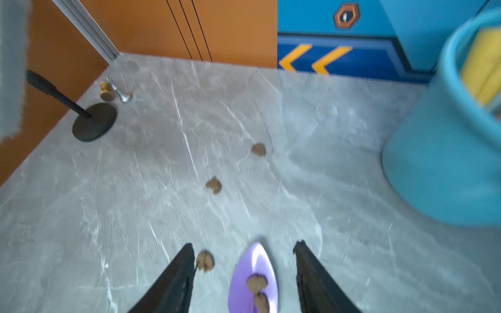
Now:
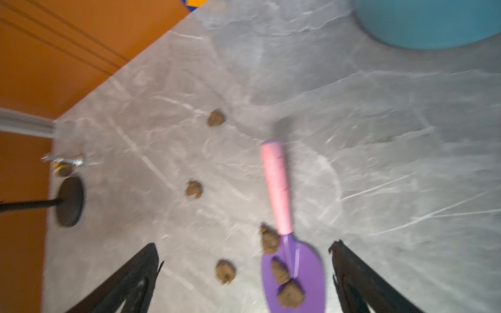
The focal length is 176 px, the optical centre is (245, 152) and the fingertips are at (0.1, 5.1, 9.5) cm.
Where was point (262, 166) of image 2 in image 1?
[274, 204]
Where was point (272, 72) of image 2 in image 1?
[313, 149]
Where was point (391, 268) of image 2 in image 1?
out of view
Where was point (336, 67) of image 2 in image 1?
[355, 176]
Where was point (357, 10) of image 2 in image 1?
[383, 152]
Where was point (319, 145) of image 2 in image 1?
[321, 217]
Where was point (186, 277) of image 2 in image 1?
[168, 246]
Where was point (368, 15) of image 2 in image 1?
[388, 161]
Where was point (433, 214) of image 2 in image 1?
[370, 308]
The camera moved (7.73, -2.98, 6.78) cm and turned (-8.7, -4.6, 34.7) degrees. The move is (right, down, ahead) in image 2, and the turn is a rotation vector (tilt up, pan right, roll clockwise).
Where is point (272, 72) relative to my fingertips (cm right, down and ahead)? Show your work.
Same point in image 1: (313, 149)
Lens distortion: small
Corrected for the turn = (313, 149) rotated by (8.7, 4.6, -34.7) degrees = (308, 78)
Disparity in x = 308 - 272 = 36 px
Pixels from centre = 308 - 245 = 63 px
Depth = (focal length * move right - pixels from centre * move ahead) / disparity = (176 * 7.73 - 63 * 6.78) / 36 = (1360.48 - 427.14) / 36 = 933.34 / 36 = 25.9 cm
Right of the camera ≈ 4.1 cm
Down from the camera ≈ -11.0 cm
From the fingertips = (right, down, depth) - fingertips = (4.1, -11.0, 25.9) - (0.1, 5.1, 9.5) = (4.0, -16.1, 16.4) cm
Between the fingers? no
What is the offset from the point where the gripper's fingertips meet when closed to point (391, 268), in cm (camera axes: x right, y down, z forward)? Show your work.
Same point in image 1: out of view, so can't triangulate
Estimated depth ≈ 17.0 cm
Right of the camera ≈ 14.2 cm
Down from the camera ≈ 10.5 cm
From the fingertips = (right, down, depth) - fingertips = (14.2, 10.5, 17.0) - (0.1, 5.1, 9.5) = (14.1, 5.4, 7.5) cm
Between the fingers? no
